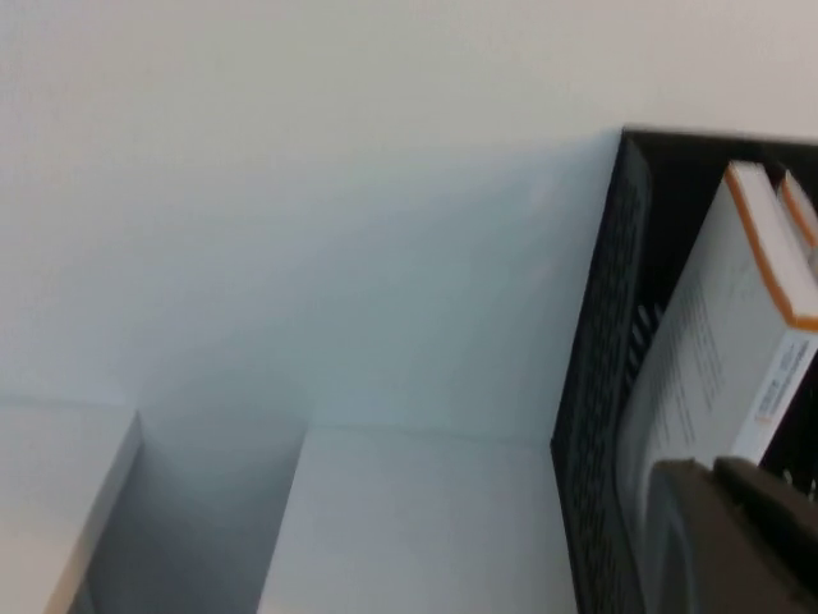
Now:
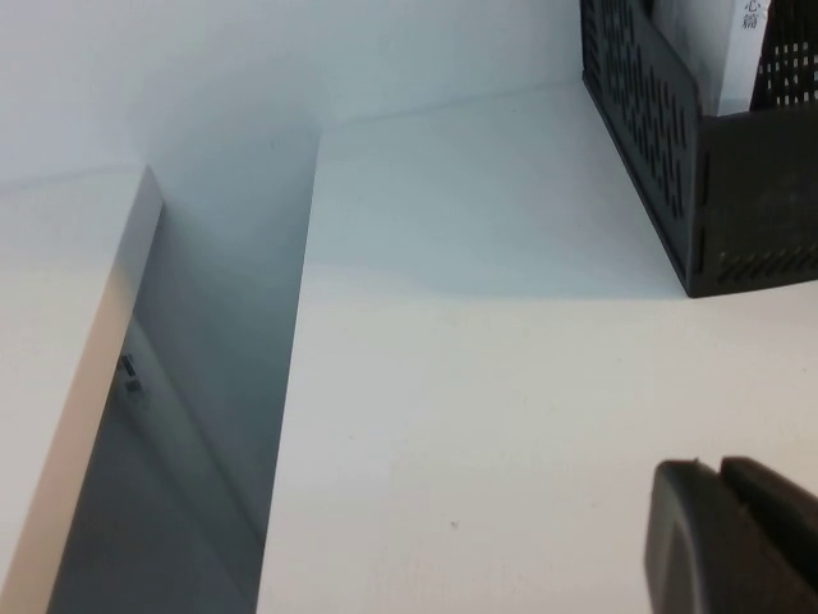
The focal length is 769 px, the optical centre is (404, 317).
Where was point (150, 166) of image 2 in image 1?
[138, 412]
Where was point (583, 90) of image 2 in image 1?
[549, 459]
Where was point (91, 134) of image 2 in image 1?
[97, 374]
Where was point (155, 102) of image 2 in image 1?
[167, 365]
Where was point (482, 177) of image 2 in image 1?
[446, 537]
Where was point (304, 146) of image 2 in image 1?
[290, 431]
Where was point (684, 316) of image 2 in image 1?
out of view
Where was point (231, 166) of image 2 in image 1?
[218, 430]
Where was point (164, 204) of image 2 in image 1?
[142, 443]
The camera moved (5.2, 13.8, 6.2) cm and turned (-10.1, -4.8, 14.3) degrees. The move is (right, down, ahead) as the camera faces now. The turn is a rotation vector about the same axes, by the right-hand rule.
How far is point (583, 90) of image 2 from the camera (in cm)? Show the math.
Same point in image 1: (549, 459)
Lens distortion: small
With the camera's turn undone = (549, 459) rotated by (10.1, 4.8, -14.3) degrees = (628, 276)
Disparity in y = 276 − 90 = 186 px
Pixels from centre = 276 − 317 = -41 px
Depth = (focal length × move down − pixels from centre × move ahead) ÷ disparity = (769 × 13.8 − (-41) × 6.2) ÷ 186 = (10612.2 − (-254.2)) ÷ 186 = 10866.4 ÷ 186 = 58.4 cm
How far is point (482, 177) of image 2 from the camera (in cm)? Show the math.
Same point in image 1: (446, 537)
Lens distortion: small
With the camera's turn undone = (446, 537) rotated by (10.1, 4.8, -14.3) degrees = (544, 374)
Disparity in y = 374 − 177 = 197 px
Pixels from centre = 374 − 317 = 57 px
Depth = (focal length × move down − pixels from centre × move ahead) ÷ disparity = (769 × 13.8 − 57 × 6.2) ÷ 197 = (10612.2 − 353.4) ÷ 197 = 10258.8 ÷ 197 = 52.1 cm
